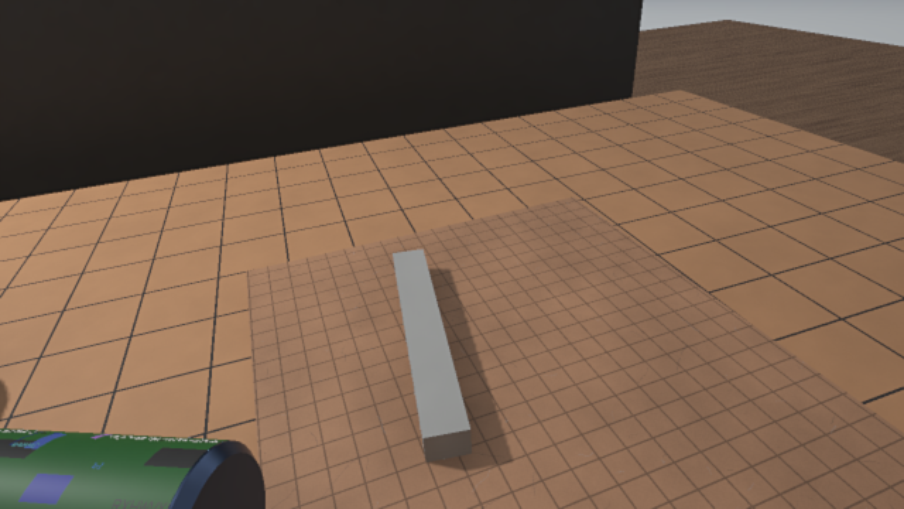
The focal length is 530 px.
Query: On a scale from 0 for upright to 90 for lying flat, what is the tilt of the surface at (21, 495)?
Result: 75 degrees
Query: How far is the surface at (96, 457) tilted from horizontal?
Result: 13 degrees
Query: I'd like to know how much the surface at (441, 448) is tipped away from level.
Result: 90 degrees
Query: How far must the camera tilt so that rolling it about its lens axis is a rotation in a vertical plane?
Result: 31 degrees
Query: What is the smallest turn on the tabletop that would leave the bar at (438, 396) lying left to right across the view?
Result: 80 degrees
